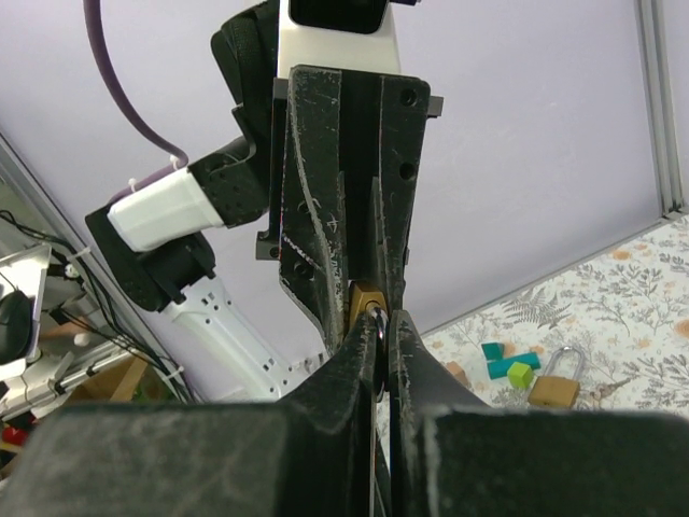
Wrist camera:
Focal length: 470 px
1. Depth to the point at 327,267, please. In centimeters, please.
approximately 17.7 cm
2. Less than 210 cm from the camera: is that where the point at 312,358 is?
yes
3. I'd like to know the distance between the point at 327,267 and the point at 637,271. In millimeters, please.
approximately 755 mm
